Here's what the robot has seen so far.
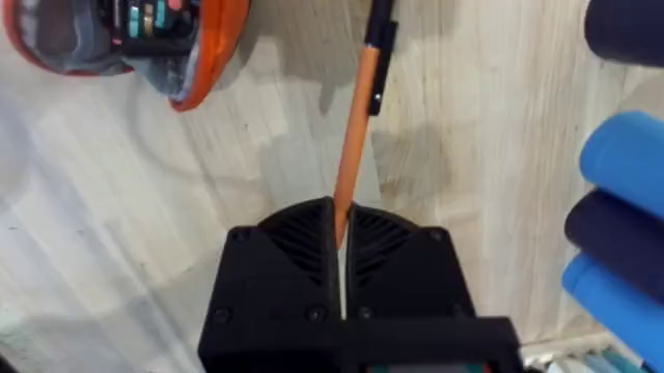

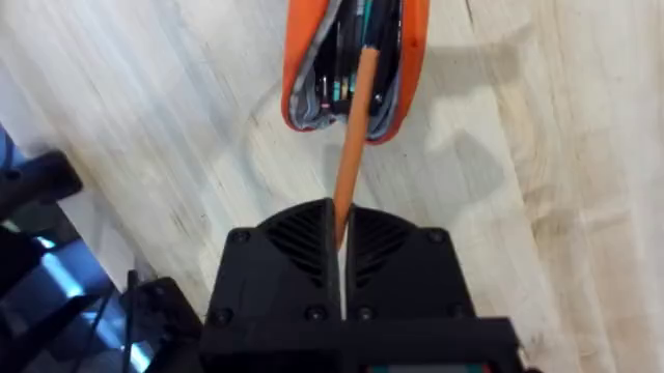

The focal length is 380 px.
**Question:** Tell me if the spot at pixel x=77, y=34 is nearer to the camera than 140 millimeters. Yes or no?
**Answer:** no

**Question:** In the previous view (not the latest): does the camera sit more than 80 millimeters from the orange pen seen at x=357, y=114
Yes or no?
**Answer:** yes

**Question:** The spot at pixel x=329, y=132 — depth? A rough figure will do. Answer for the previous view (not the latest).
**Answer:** about 296 millimeters

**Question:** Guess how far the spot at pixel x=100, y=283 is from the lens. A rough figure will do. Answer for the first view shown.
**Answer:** about 332 millimeters

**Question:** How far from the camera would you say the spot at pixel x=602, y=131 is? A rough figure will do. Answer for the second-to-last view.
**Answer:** about 326 millimeters

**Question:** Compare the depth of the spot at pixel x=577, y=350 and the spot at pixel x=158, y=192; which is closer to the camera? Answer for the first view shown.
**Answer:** the spot at pixel x=158, y=192

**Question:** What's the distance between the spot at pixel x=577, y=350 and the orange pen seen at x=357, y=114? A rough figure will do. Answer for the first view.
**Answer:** about 454 millimeters

